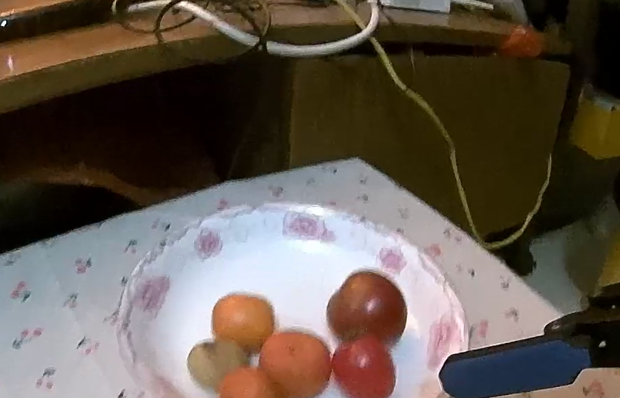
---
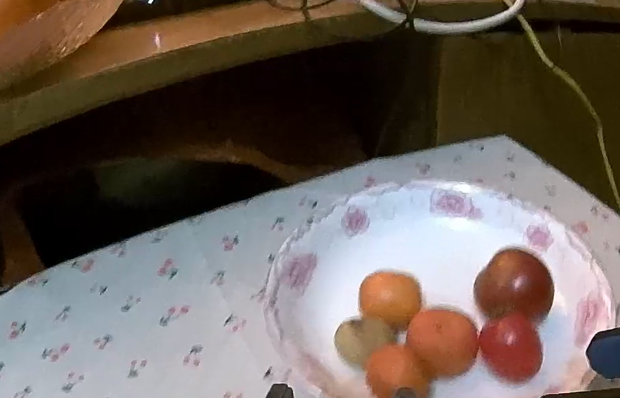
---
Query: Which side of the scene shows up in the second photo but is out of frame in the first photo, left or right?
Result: Left.
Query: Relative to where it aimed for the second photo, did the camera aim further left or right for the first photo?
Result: Right.
